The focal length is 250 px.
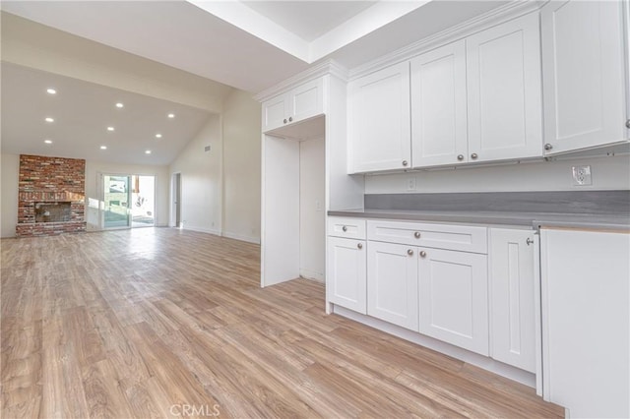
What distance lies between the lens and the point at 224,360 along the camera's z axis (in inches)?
65.9

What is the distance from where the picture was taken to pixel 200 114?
7.64 metres

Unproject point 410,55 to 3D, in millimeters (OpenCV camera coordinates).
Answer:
(821, -1317, 2146)

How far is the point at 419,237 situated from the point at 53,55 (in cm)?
719

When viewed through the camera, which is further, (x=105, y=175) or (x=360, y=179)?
(x=105, y=175)

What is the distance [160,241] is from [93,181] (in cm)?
477

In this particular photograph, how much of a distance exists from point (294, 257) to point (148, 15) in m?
2.80

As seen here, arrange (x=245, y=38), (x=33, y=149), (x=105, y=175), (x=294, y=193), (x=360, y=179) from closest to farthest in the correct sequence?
(x=245, y=38) → (x=360, y=179) → (x=294, y=193) → (x=33, y=149) → (x=105, y=175)

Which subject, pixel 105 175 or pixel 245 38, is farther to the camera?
pixel 105 175

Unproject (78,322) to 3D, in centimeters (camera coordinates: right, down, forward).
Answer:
(-206, 98, 219)

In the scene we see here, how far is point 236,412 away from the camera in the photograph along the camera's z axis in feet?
4.12

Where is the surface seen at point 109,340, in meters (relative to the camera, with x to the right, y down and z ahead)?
(-1.55, 0.99, 1.90)

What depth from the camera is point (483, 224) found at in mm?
1530

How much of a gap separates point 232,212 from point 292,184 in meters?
4.16

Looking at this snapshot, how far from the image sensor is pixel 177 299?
2727 mm

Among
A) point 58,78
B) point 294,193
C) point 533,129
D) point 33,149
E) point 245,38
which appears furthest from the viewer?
point 33,149

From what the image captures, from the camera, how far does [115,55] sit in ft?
16.8

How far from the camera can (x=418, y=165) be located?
2.14 m

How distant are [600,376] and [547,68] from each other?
1.67 meters

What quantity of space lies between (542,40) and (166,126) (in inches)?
349

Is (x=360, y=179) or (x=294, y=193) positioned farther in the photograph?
(x=294, y=193)

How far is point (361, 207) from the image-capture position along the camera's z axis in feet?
9.05

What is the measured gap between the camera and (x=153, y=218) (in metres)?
10.5
